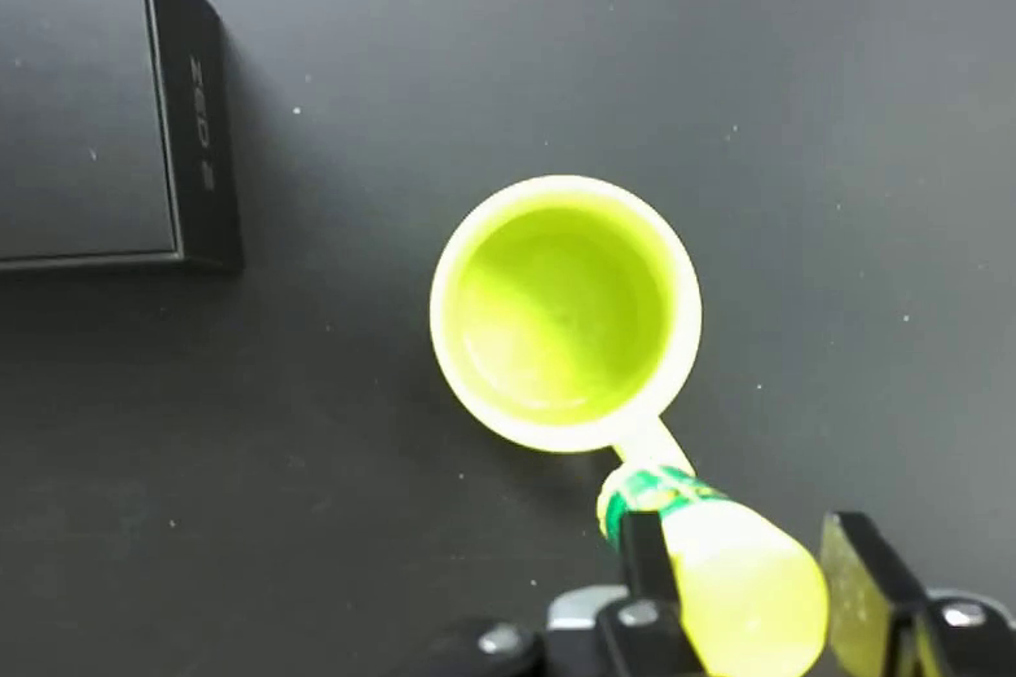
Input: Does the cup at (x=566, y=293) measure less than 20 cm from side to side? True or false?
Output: True.
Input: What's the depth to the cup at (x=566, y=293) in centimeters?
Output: ~37.9 cm.
